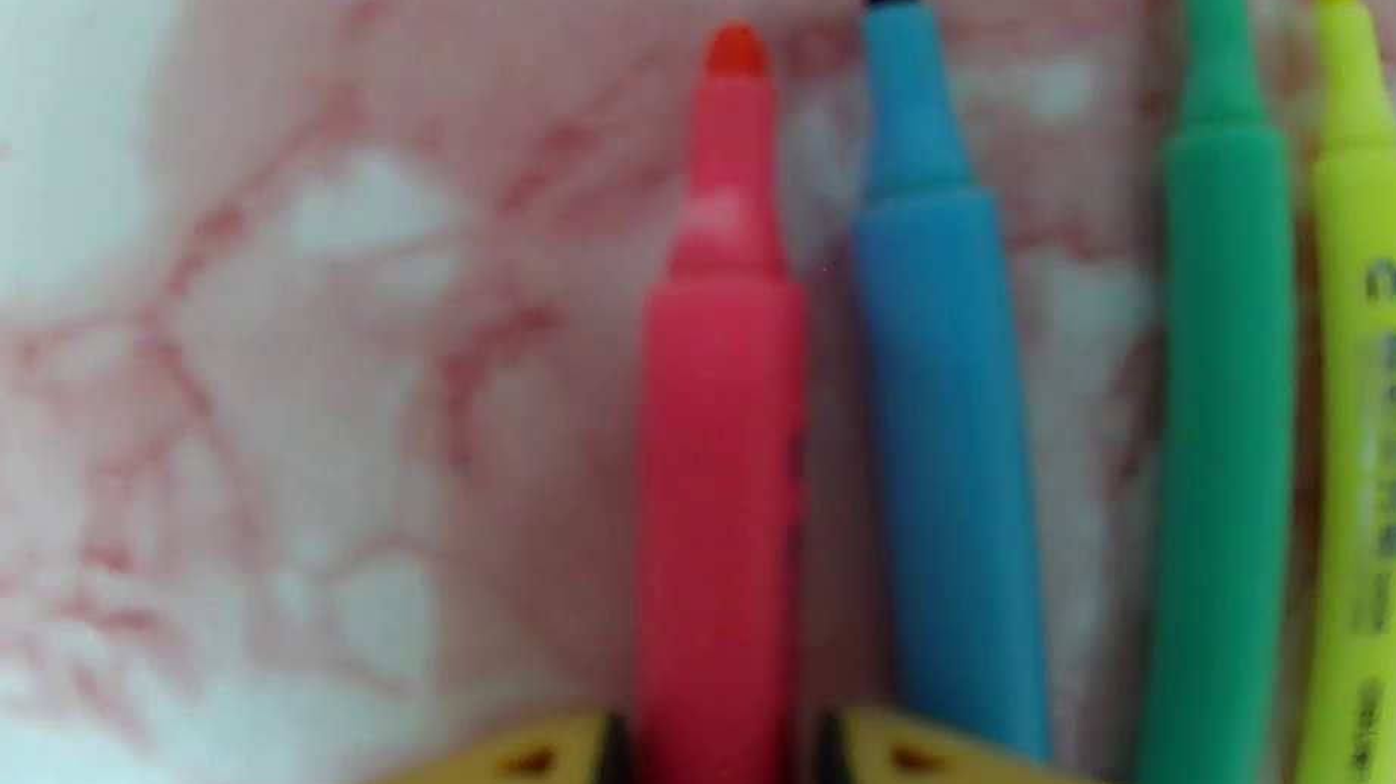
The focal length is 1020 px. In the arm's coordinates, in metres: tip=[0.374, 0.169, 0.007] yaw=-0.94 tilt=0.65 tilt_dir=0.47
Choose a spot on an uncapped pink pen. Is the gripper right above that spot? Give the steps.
Uncapped pink pen: at (719, 382)
Spot straight below the gripper: (747, 765)
Offset right in the picture ≈ -0.004 m
Offset up in the picture ≈ 0.037 m
Picture right, in the arm's axes = (cos(yaw), sin(yaw)) = (cos(-0.94), sin(-0.94)) = (0.590, -0.808)
Picture up, in the arm's axes = (-sin(yaw), cos(yaw)) = (0.808, 0.590)
Move = offset right · picture right + offset up · picture up = -0.004 · (0.590, -0.808) + 0.037 · (0.808, 0.590) = (0.028, 0.025) m
New position = tip + move = (0.374, 0.169) + (0.028, 0.025) = (0.402, 0.194) m
Length of the move = √(0.028² + 0.025²) = 0.038 m
Lined up (within 0.02 m)? 0.038 ≥ 0.02, so no
